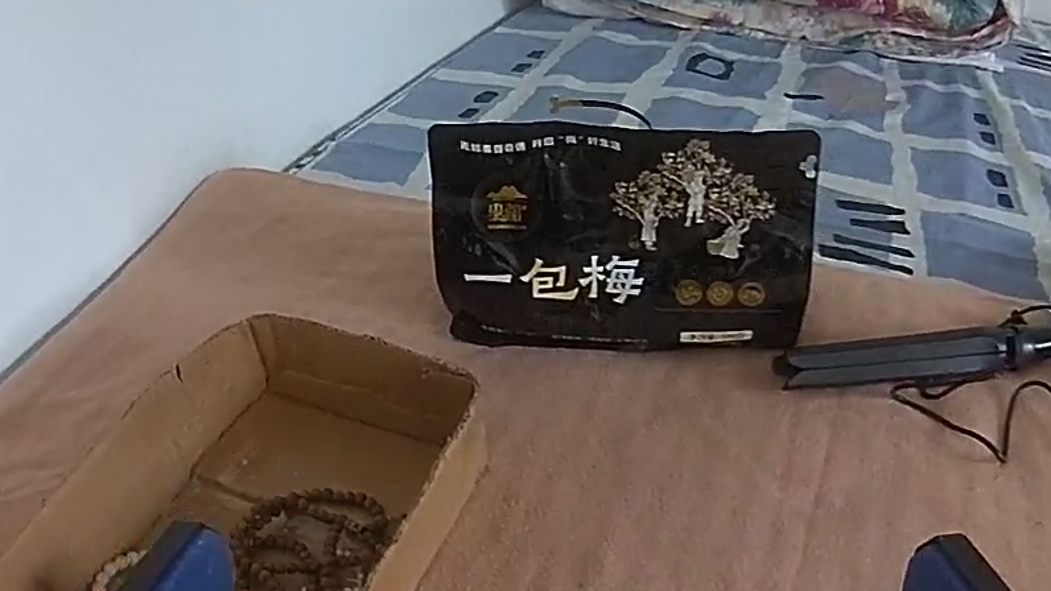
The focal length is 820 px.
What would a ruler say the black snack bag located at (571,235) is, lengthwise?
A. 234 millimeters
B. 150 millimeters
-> A
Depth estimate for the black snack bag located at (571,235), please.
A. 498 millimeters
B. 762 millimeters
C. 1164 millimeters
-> A
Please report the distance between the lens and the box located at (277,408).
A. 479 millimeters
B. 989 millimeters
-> A
